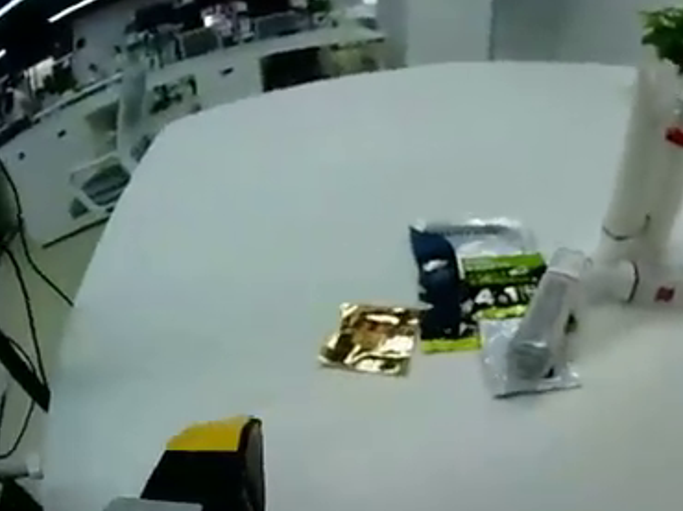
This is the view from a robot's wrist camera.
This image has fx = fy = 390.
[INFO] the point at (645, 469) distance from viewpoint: 0.151 meters
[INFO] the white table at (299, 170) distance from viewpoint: 0.543 meters
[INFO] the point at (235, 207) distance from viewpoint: 0.483 meters
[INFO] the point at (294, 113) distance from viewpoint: 0.797 meters
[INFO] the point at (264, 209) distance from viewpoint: 0.467 meters
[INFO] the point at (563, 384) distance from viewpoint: 0.213 meters
